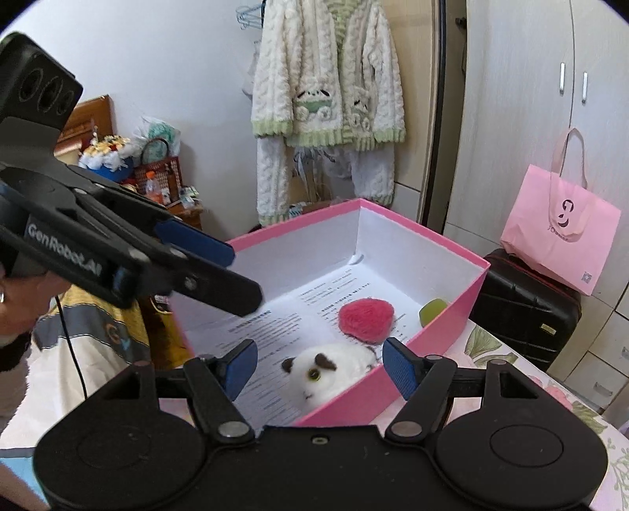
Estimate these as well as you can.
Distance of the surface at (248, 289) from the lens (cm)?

Roughly 12.7 cm.

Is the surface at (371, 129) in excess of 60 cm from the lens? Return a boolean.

True

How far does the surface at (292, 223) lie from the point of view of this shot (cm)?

Roughly 34.3 cm.

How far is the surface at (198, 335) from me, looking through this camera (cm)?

Roughly 32.5 cm.

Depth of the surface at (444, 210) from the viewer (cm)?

Roughly 119.3 cm.

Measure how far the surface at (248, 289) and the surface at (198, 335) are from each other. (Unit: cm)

Roughly 23.6 cm.

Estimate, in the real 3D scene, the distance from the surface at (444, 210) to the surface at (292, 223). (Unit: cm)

Roughly 106.0 cm.

